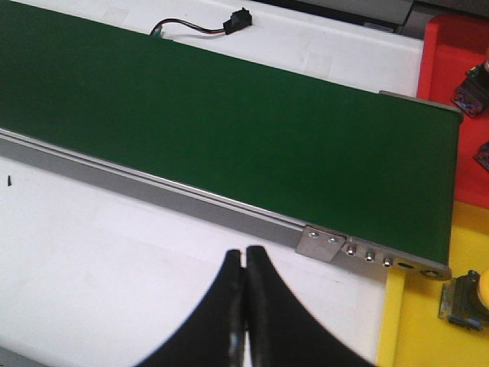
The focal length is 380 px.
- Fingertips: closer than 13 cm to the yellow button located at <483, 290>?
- No.
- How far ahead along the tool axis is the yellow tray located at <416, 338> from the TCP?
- 6.2 in forward.
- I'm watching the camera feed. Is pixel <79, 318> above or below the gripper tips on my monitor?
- In the image, pixel <79, 318> is below the gripper tips.
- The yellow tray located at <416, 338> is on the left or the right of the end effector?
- Pretty sure it's right.
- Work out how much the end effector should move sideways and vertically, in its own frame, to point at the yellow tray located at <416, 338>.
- It's 5.7 in right and 6.8 in down in the gripper's frame.
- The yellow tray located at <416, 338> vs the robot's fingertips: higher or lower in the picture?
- In the picture, the yellow tray located at <416, 338> appears lower than the robot's fingertips.
